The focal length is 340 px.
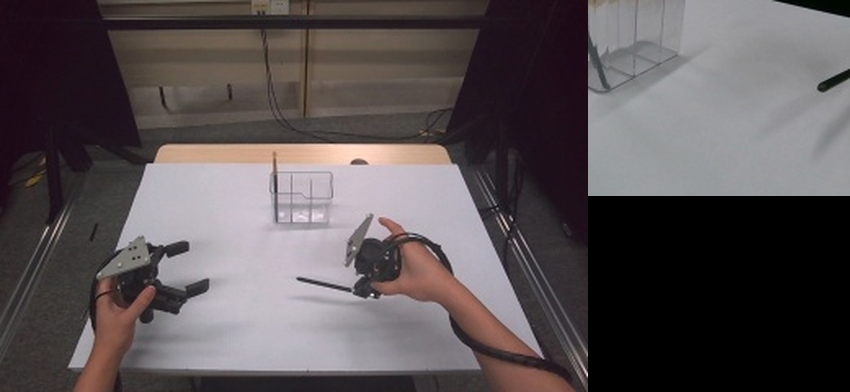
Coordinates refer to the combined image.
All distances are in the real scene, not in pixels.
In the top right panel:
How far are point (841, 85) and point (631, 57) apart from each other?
22.8 centimetres

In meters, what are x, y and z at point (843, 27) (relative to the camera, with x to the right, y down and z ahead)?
(0.199, -0.114, 0.581)

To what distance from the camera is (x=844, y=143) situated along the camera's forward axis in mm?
290

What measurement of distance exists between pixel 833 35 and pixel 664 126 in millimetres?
362

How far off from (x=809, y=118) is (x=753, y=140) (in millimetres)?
71

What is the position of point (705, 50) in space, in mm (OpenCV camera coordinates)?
(-18, -56, 413)

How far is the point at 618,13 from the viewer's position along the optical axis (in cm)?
26.9

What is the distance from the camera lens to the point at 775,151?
0.265 m

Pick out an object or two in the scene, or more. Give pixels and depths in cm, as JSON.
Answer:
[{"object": "organizer", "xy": [623, 17], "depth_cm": 27.7}]

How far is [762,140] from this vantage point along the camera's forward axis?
275mm

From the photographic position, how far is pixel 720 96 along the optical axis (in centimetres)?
32.4

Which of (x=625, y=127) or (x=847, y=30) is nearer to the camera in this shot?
(x=625, y=127)

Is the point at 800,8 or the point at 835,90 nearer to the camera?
the point at 835,90

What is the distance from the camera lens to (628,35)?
0.290 m

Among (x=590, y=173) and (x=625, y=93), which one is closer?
(x=590, y=173)

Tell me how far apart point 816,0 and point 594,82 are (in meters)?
1.094

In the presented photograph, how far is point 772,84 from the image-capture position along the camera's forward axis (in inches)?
14.32

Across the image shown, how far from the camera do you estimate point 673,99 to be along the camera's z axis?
305 millimetres
